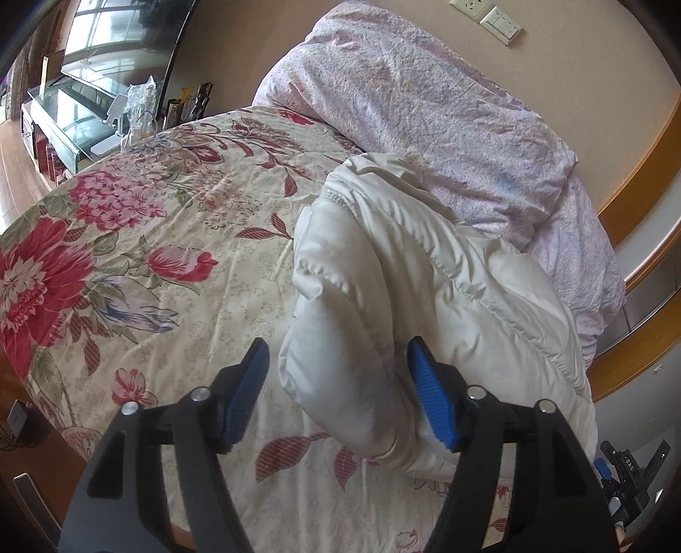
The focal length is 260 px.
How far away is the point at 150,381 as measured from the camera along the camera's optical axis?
0.101 m

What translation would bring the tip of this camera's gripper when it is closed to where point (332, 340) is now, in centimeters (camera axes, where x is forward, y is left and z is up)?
(-3.6, 0.2, 1.2)

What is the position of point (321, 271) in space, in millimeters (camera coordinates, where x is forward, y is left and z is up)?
(103, 7, 2)

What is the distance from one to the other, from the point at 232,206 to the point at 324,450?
0.194 metres

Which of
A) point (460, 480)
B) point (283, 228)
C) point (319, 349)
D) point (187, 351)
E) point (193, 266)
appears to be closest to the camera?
point (460, 480)

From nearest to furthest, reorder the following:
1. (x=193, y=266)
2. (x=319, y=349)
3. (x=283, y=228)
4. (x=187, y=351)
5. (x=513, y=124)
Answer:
1. (x=319, y=349)
2. (x=187, y=351)
3. (x=193, y=266)
4. (x=283, y=228)
5. (x=513, y=124)

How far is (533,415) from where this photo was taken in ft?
0.196

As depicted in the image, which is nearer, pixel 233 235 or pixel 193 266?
pixel 193 266

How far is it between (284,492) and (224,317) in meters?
0.109

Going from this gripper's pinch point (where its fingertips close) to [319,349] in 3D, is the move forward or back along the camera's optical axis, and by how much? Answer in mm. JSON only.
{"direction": "back", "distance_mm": 36}

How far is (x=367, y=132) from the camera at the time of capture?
40.2 cm

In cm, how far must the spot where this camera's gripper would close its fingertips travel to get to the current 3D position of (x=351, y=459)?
7.7

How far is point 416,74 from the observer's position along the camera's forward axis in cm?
36.3

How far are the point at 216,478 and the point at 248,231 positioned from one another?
181 mm

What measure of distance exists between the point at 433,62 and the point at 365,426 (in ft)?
1.842

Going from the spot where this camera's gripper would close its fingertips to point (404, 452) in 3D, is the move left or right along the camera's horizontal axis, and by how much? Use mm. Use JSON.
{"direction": "right", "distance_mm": 34}

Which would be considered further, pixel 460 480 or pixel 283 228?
pixel 283 228

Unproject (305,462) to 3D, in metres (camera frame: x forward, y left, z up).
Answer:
(0.120, 0.019, -0.104)

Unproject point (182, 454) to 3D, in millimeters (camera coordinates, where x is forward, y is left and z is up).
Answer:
(46, 40, -45)

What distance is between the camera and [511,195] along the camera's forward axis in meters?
0.415

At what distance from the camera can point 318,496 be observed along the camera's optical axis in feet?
0.358

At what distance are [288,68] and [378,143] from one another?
0.234m

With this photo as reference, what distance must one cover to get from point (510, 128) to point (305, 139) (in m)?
0.397

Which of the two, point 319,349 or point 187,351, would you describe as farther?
point 187,351

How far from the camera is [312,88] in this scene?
374mm

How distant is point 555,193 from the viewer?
15.85 inches

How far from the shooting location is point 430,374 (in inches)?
3.43
